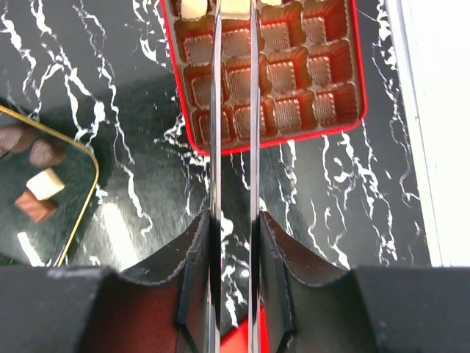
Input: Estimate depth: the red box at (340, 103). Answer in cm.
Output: 33.1 centimeters
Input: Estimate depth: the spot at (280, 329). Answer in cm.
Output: 7.0 centimeters
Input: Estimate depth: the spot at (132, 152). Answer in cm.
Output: 33.7 centimeters
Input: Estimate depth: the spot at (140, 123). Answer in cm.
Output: 33.2 centimeters
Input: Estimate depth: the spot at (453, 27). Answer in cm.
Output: 33.7 centimeters
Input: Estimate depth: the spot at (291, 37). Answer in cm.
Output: 32.0 centimeters
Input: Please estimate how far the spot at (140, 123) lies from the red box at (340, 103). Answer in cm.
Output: 23.2 centimeters
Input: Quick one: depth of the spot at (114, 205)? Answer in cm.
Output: 34.4 centimeters
